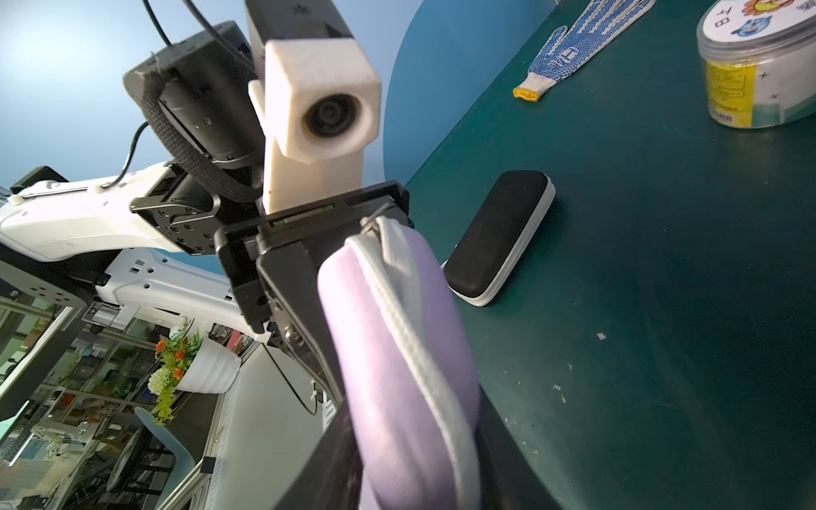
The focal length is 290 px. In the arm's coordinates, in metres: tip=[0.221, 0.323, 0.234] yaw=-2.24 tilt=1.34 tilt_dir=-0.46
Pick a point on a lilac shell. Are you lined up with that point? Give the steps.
Lilac shell: at (389, 352)
Going straight down, the gripper lands at: (606, 489)
Gap right in the image ≈ 0.023 m, after correcting for the viewing angle (in raw pixels, the point is left of the landing spot)
Gap up in the image ≈ -0.002 m
Image right, in the arm's axes = (cos(yaw), sin(yaw)) = (cos(-2.24), sin(-2.24)) = (-0.620, -0.784)
Image up, in the arm's axes = (-sin(yaw), cos(yaw)) = (0.784, -0.620)
Move = gap right × image right + gap up × image up = 0.023 × (-0.620, -0.784) + (-0.002) × (0.784, -0.620) = (-0.016, -0.017) m
Target = tip + move = (0.221, 0.323) + (-0.016, -0.017) = (0.205, 0.306) m
Length of the move = √((-0.016)² + (-0.017)²) = 0.023 m
Lined up (within 0.02 m)? 0.023 ≥ 0.02, so no
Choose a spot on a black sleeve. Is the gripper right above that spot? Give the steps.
Black sleeve: at (494, 238)
Going straight down, the gripper lands at: (606, 489)
Gap right in the image ≈ -0.015 m
Gap up in the image ≈ 0.222 m
Image right, in the arm's axes = (cos(yaw), sin(yaw)) = (cos(-2.24), sin(-2.24)) = (-0.620, -0.784)
Image up, in the arm's axes = (-sin(yaw), cos(yaw)) = (0.784, -0.620)
Move = gap right × image right + gap up × image up = -0.015 × (-0.620, -0.784) + 0.222 × (0.784, -0.620) = (0.183, -0.126) m
Target = tip + move = (0.221, 0.323) + (0.183, -0.126) = (0.404, 0.197) m
Length of the move = √(0.183² + (-0.126)²) = 0.222 m
Lined up (within 0.02 m)? 0.222 ≥ 0.02, so no
